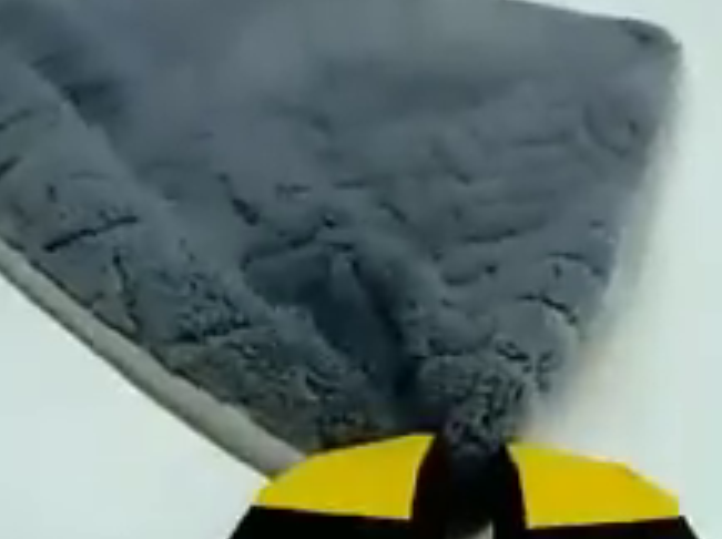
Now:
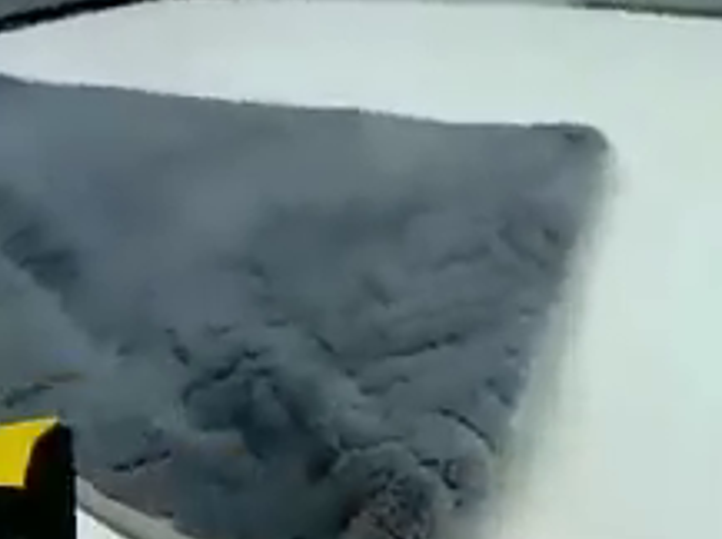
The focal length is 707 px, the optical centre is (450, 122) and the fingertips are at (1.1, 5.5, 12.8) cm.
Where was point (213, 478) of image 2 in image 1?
[295, 362]
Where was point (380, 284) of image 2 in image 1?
[454, 156]
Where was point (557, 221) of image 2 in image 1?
[640, 114]
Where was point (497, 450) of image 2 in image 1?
[583, 343]
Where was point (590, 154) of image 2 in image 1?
[665, 55]
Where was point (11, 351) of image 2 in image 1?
[49, 188]
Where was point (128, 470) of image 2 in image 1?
[195, 342]
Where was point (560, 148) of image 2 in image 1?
[630, 45]
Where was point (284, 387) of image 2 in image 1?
[366, 266]
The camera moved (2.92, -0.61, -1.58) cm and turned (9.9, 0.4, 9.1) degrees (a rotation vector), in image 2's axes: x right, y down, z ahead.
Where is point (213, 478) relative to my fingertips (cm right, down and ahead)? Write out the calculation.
Match in image 1: (295, 362)
Lens distortion: too large to triangulate
Estimated depth ≈ 14.1 cm
Right of the camera ≈ -5.4 cm
Down from the camera ≈ 8.2 cm
Offset = (right, down, depth) - fingertips = (-5.4, 8.2, 14.1) - (1.1, 5.5, 12.8) = (-6.5, 2.7, 1.3) cm
Would closing now pinch that exact spot? no
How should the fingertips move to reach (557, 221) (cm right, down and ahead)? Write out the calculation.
Match in image 1: (640, 114)
Lens distortion: small
Without the rotation = (640, 114) rotated by (-9.9, -0.4, -9.1) degrees = (643, 206)
Parallax in x = 643 - 557 = 86 px
Pixels from centre = 643 - 450 = 193 px
Depth = (focal length · move right - pixels from centre · move ahead) / parallax = (707 · 2.92 - 193 · (-1.58)) / 86 = (2064.44 - (-304.94)) / 86 = 2369.38 / 86 = 27.6 cm
Right of the camera = (x - centre x) · depth / focal length = (557 - 450) · 27.6 / 707 = 4.2 cm
Down from the camera = (y - centre y) · depth / focal length = (221 - 122) · 27.6 / 707 = 3.9 cm
Offset = (right, down, depth) - fingertips = (4.2, 3.9, 27.6) - (1.1, 5.5, 12.8) = (3.1, -1.6, 14.8) cm
Would closing now pinch that exact spot? no
